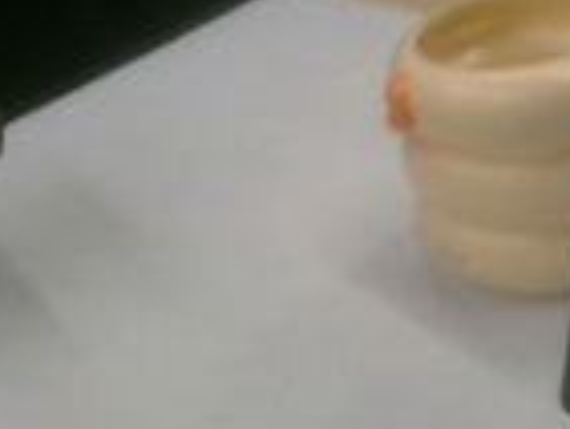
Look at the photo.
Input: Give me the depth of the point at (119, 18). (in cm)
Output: 124.8
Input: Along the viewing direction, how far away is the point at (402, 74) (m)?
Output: 0.350
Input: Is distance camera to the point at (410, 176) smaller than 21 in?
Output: yes
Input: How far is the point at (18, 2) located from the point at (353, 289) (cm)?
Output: 88.1
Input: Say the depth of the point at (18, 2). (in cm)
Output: 113.3
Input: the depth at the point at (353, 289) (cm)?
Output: 40.6
